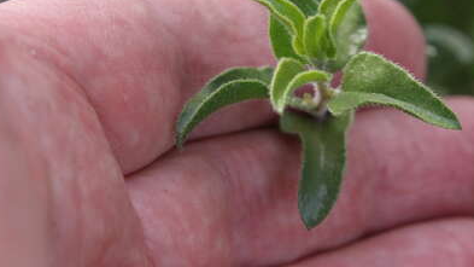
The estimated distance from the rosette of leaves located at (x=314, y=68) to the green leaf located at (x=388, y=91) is 2.0 centimeters.
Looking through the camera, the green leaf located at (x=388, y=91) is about 19.6 centimeters away.
